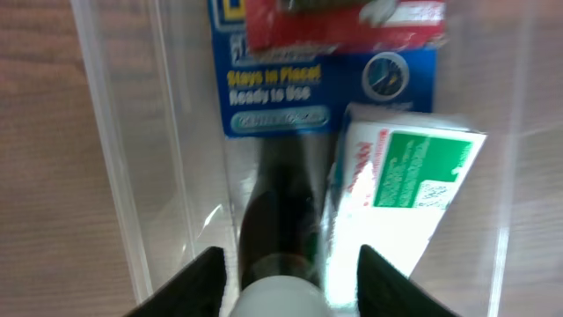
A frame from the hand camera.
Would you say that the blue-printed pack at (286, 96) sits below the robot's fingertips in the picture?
no
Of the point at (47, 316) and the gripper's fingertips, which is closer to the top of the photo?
the gripper's fingertips
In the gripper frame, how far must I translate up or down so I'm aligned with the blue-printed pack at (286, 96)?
4.0 cm up
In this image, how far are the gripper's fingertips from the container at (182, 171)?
10.0 cm
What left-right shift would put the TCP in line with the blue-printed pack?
0.2 cm to the right
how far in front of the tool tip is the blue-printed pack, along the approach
5.9 cm
